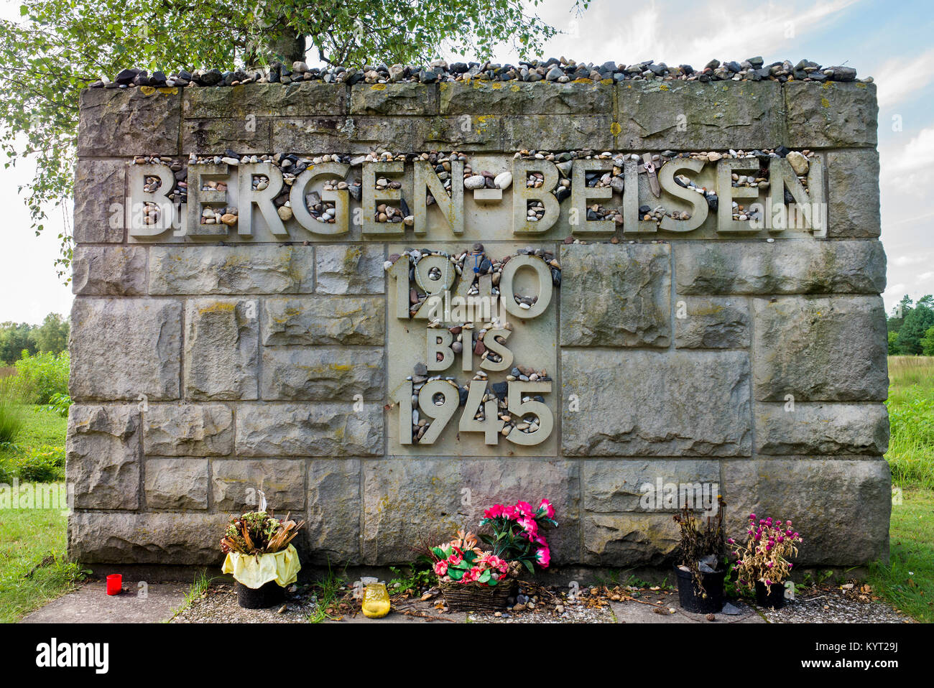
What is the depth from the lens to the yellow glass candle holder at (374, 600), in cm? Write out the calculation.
Edge pixels: (376, 582), (376, 618)
Physical span parallel to the image plane ≈ 20.9 cm
Span in the image = 618 - 582 = 36 px
Focal length ≈ 590 px
Depth = focal length × physical span / span in the image = 590 × 20.9 / 36 = 342.5 cm
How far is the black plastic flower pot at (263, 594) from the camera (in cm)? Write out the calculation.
Edge pixels: (237, 595), (285, 594)
Physical span parallel to the image plane ≈ 28.9 cm
Span in the image = √((285 - 237)² + (595 - 594)²) = 48 px
Depth = focal length × physical span / span in the image = 590 × 28.9 / 48 = 355.2 cm
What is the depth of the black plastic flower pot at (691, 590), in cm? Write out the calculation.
Edge pixels: (678, 589), (724, 589)
Physical span parallel to the image plane ≈ 27.0 cm
Span in the image = 724 - 678 = 46 px
Depth = focal length × physical span / span in the image = 590 × 27.0 / 46 = 346.3 cm
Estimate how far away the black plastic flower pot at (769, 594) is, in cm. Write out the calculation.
Edge pixels: (755, 594), (784, 594)
Physical span parallel to the image plane ≈ 17.4 cm
Span in the image = 784 - 755 = 29 px
Depth = focal length × physical span / span in the image = 590 × 17.4 / 29 = 354.0 cm
